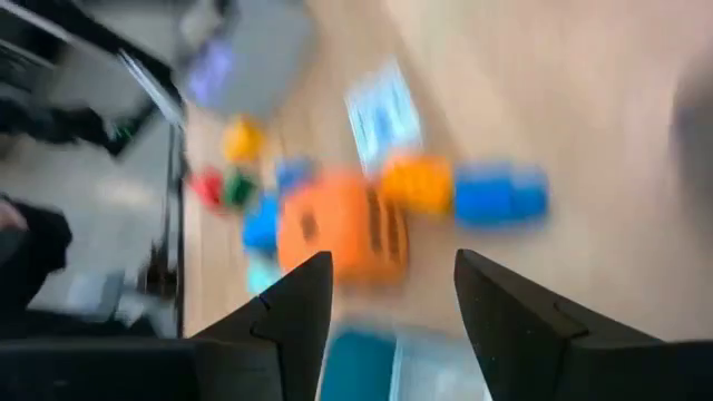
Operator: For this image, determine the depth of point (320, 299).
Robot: 84 millimetres
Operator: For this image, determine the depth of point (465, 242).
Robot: 276 millimetres
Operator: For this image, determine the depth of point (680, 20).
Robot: 229 millimetres
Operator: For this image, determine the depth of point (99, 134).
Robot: 781 millimetres
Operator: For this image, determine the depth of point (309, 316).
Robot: 75 millimetres
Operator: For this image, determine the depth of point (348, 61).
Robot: 430 millimetres
